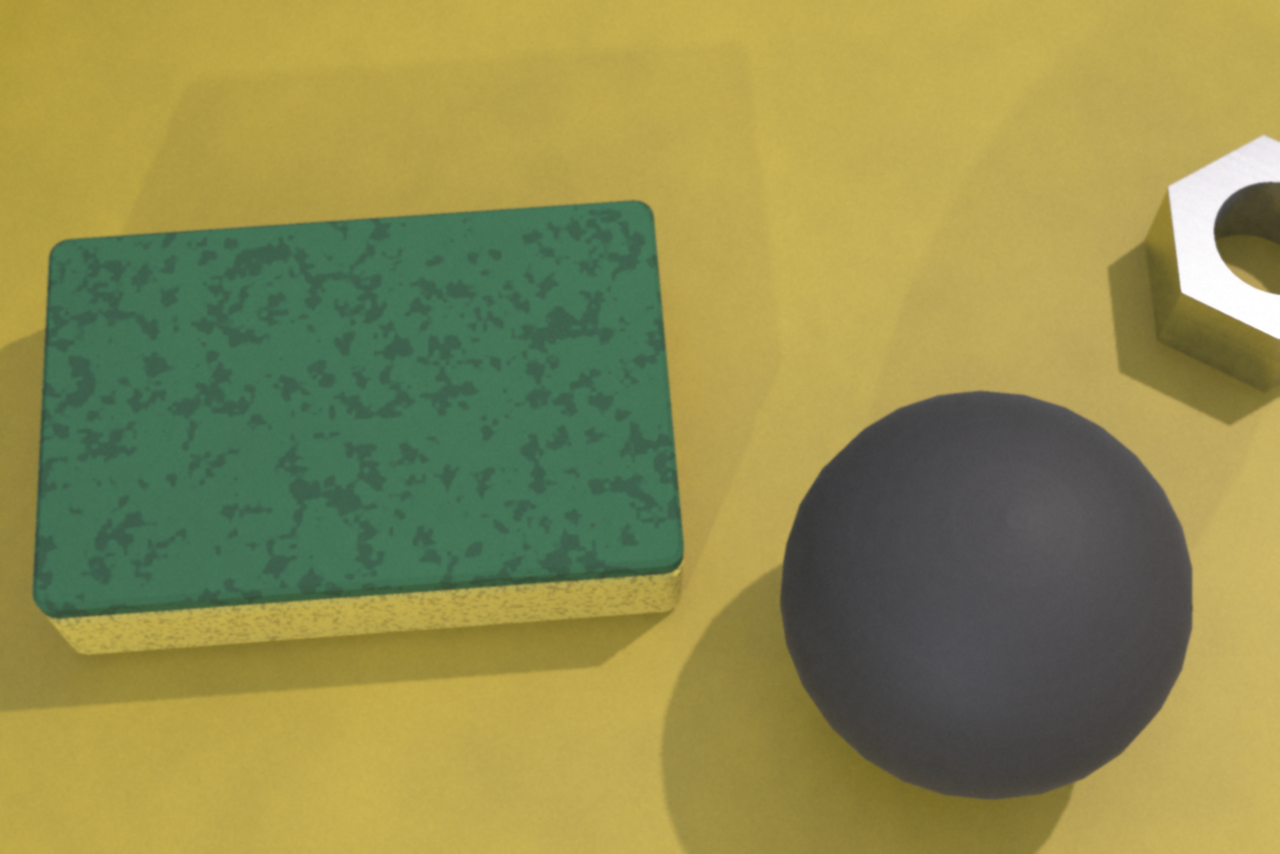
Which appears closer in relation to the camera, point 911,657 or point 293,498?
point 911,657

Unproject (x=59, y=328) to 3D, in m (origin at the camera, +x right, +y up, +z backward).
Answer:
(-0.103, 0.018, -0.360)

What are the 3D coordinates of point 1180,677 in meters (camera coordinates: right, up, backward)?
(0.096, -0.045, -0.360)

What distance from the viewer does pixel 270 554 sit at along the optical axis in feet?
1.12

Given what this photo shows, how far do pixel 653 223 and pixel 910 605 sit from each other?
0.10 meters

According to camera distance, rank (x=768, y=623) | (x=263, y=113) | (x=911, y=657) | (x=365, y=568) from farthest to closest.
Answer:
(x=263, y=113)
(x=768, y=623)
(x=365, y=568)
(x=911, y=657)

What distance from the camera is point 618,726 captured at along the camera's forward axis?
1.172 feet

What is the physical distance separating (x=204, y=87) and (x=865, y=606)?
0.619ft

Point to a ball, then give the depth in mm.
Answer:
(987, 595), 299 mm

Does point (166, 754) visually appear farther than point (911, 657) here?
Yes

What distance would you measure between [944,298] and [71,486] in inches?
6.56

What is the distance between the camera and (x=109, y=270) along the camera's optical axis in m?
0.36

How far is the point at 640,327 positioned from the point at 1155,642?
0.11 m

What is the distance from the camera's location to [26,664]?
0.36m

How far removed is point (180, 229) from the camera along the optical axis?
1.308 ft

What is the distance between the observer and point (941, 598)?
0.30 metres

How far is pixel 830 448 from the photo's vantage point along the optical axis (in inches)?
14.91

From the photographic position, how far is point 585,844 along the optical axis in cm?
34.9
